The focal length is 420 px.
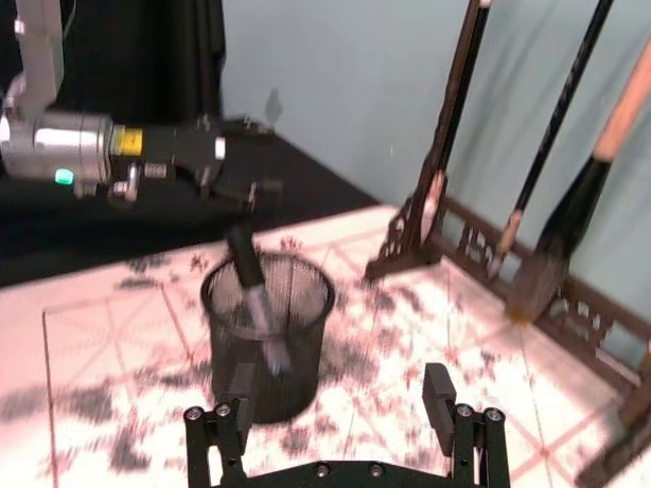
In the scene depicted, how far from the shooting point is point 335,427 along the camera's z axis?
11.94 inches

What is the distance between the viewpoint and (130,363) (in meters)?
0.331

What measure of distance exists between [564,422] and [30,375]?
0.414 metres

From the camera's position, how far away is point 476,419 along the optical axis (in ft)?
0.465

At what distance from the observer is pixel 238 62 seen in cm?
89.7

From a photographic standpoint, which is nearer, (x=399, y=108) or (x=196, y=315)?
(x=196, y=315)

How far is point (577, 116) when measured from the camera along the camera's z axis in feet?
1.264

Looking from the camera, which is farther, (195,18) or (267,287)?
(195,18)

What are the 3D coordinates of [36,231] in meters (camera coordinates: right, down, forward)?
(-0.329, -0.015, 0.467)

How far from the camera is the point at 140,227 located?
494 millimetres

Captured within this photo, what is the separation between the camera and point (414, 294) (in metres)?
0.442

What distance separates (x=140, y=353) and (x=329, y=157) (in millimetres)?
470

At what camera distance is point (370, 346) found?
0.373 m

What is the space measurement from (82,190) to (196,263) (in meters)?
0.131

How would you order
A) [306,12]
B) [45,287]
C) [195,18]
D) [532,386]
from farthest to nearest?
1. [195,18]
2. [306,12]
3. [45,287]
4. [532,386]

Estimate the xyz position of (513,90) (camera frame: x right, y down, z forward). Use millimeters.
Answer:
(194, -159, 430)

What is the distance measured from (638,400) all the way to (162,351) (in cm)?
34.9

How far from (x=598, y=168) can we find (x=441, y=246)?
0.174 m

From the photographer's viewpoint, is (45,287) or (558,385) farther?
(45,287)

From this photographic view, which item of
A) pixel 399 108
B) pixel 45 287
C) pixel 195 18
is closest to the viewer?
pixel 45 287

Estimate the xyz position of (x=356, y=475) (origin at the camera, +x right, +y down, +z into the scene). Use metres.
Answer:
(0.008, 0.061, 0.109)

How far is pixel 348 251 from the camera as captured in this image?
1.632 feet

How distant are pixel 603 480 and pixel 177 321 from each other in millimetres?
342
